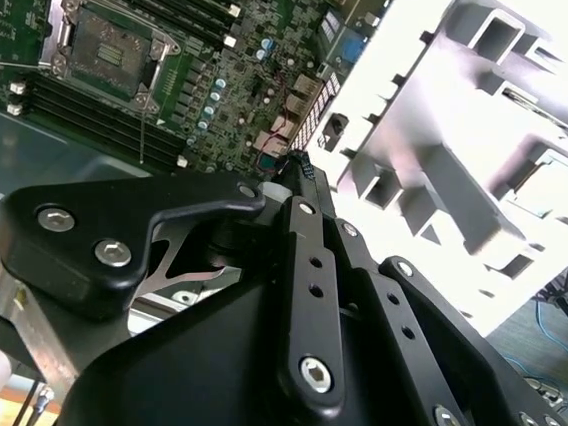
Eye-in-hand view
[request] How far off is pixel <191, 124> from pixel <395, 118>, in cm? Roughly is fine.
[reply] ~18 cm
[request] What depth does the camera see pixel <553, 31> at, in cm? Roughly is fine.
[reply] ~32 cm
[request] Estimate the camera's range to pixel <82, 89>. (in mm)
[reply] ~332 mm
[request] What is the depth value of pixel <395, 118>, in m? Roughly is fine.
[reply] ~0.36 m
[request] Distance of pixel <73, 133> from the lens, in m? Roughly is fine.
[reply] ~0.35 m
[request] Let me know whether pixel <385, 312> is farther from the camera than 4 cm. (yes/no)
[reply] yes
